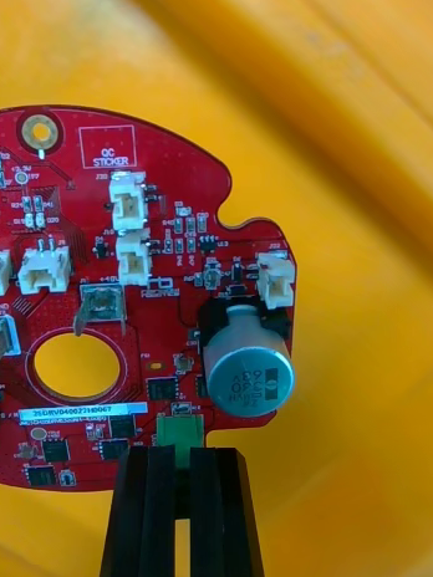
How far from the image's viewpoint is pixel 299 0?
122mm

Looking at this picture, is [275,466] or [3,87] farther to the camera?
[275,466]

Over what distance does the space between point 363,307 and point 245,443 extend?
0.09m

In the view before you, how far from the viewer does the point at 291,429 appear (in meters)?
0.26

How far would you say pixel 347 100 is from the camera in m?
0.13

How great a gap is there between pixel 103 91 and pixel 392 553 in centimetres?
23.0

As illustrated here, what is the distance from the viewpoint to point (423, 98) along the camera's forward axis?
0.20 m

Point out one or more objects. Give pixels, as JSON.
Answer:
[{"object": "red circuit board", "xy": [88, 271]}]

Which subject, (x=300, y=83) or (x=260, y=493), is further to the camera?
(x=260, y=493)

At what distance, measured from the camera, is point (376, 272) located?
0.23 metres

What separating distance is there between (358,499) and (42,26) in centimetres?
25.3

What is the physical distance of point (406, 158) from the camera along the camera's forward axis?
14.1 centimetres

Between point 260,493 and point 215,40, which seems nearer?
point 215,40

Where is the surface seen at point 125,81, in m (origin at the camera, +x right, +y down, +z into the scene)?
(-0.036, -0.082, 0.185)

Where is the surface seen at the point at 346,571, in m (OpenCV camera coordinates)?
(0.059, 0.128, 0.239)

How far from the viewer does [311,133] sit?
0.19 m

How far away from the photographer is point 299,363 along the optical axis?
24.2 centimetres

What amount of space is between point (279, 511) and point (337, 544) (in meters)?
0.04
